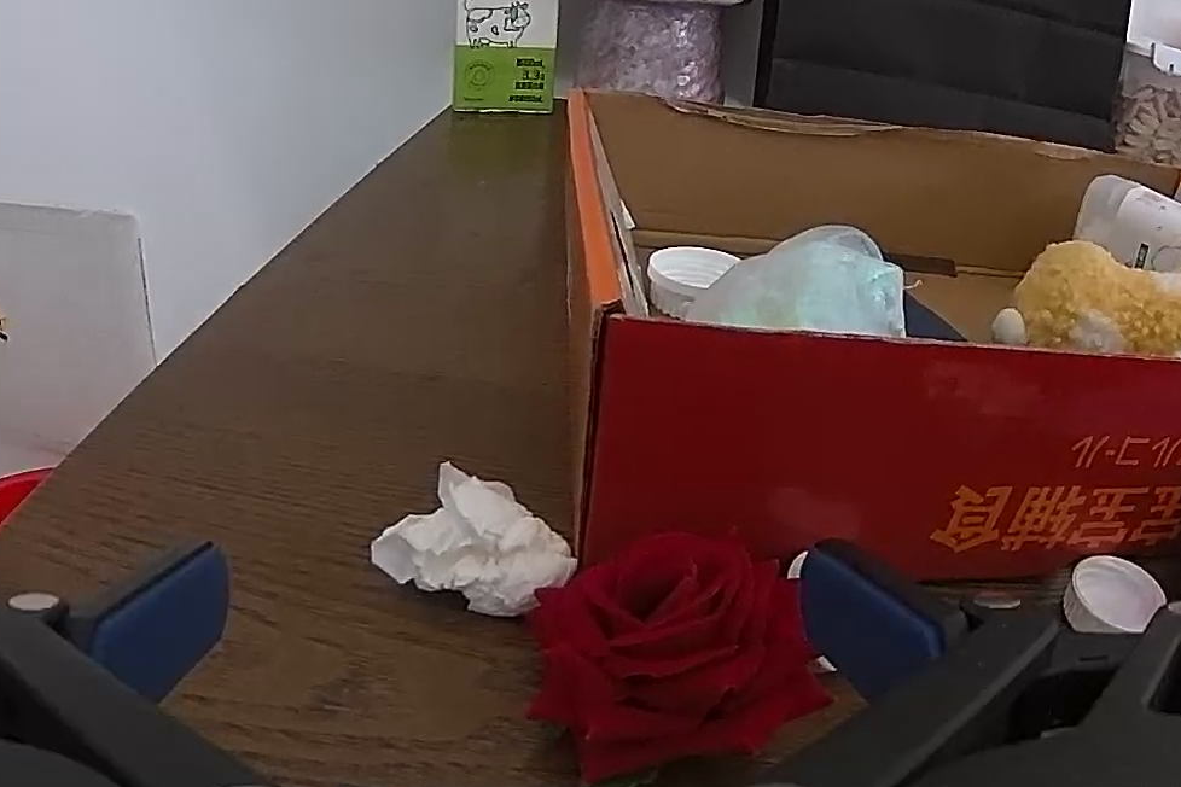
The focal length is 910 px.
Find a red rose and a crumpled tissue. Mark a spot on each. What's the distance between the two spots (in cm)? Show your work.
Red rose: pixel (675, 653), depth ≈ 15.3 cm
Crumpled tissue: pixel (470, 544), depth ≈ 19.7 cm
Offset in the image plane ≈ 4.0 cm
Depth offset = 19.7 − 15.3 = 4.4 cm
Straight-line distance = √(offset in the image plane² + depth offset²) = √(4.0² + 4.4²) = 5.9 cm
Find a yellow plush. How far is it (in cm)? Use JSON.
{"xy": [1128, 297], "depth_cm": 26.3}
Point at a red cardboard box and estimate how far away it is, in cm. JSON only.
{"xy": [947, 460], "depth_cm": 18.7}
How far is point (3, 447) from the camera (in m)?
1.05
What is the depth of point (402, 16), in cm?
72.1
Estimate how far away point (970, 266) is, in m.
0.40
